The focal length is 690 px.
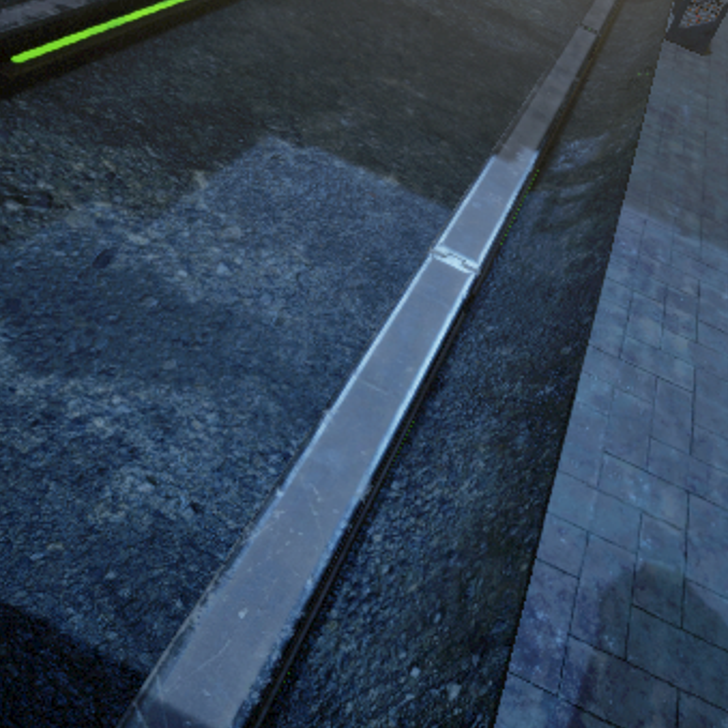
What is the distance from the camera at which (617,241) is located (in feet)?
27.2

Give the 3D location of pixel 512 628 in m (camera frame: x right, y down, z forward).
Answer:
(1.08, 1.80, 5.14)

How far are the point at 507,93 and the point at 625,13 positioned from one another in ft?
27.6

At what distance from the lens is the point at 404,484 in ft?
22.1

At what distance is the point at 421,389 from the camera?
668 centimetres

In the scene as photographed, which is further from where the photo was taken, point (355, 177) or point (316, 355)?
point (355, 177)

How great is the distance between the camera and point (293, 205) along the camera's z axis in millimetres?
9123

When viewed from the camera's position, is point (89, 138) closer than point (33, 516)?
No

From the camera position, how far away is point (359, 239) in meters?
8.96

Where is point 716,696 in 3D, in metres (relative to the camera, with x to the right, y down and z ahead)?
(2.48, 2.28, 4.95)

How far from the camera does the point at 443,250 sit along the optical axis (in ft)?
26.3

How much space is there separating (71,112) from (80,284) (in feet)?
10.6

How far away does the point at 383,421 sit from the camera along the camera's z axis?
632 cm

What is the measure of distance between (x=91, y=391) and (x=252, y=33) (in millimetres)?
7974

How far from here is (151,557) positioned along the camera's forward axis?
605 centimetres

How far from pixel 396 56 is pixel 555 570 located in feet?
34.5

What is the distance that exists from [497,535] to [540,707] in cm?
144

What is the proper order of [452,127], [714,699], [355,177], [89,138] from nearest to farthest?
[714,699], [89,138], [355,177], [452,127]

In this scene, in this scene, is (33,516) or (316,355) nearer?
(33,516)

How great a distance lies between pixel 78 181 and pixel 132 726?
612 cm

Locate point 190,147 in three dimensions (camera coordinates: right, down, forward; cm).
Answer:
(-232, -300, 945)

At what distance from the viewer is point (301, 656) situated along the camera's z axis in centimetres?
575

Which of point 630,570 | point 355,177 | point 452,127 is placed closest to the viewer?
point 630,570
